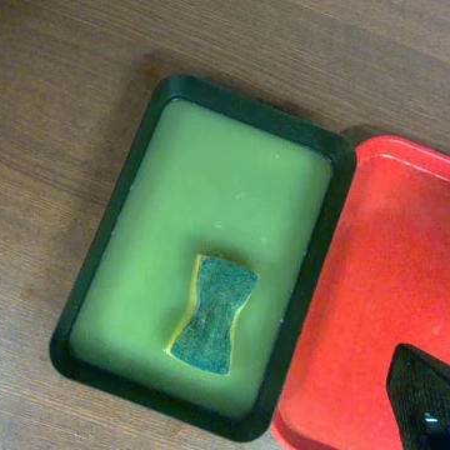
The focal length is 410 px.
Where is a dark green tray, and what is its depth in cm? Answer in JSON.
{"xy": [181, 86], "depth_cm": 36.6}
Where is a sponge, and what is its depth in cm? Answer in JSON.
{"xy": [223, 280], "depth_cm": 35.5}
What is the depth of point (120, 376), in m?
0.348
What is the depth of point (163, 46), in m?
0.398
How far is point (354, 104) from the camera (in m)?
0.404
